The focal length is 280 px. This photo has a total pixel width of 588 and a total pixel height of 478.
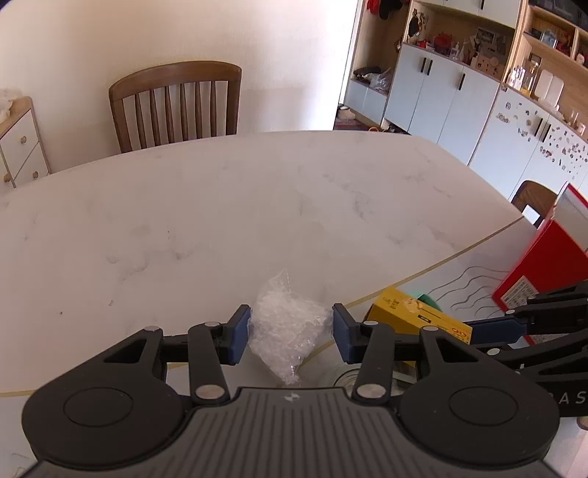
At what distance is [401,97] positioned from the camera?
206.3 centimetres

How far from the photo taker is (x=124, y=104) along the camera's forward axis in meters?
0.683

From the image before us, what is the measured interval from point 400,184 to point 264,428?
0.355 m

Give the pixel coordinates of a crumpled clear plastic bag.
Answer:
(288,326)

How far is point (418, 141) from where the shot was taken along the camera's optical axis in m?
0.481

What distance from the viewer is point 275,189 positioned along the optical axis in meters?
0.293

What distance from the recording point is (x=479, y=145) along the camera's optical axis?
61.72 inches

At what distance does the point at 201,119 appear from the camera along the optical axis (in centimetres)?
87.9

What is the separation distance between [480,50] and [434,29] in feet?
1.837

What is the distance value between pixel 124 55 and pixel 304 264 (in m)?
0.942

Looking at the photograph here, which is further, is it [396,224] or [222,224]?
[396,224]

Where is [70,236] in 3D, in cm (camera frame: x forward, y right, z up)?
(21.0, -22.1, 0.9)

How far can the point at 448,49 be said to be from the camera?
65.48 inches

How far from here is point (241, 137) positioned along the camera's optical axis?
1.226 ft

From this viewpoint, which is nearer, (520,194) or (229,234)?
(229,234)

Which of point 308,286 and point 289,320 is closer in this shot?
point 289,320

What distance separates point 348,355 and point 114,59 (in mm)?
1030

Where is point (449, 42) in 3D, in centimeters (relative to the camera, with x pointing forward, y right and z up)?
(162.7, 140.0, 179.0)
